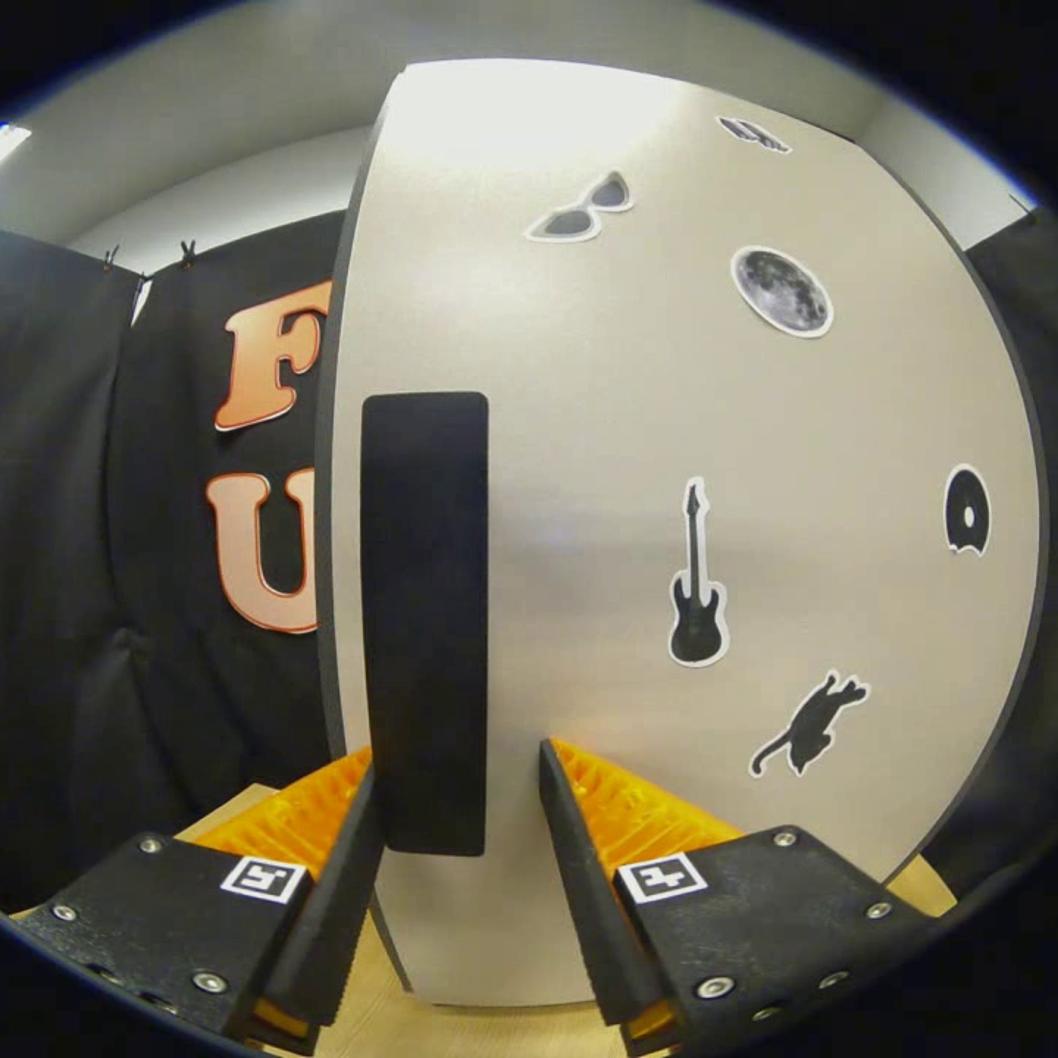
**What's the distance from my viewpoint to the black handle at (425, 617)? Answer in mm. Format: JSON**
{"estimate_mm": 123}

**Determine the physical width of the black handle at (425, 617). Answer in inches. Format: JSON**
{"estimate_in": 1.3}

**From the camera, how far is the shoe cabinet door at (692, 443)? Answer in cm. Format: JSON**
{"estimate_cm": 13.8}

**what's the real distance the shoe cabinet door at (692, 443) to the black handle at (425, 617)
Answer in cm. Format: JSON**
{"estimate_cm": 10.2}

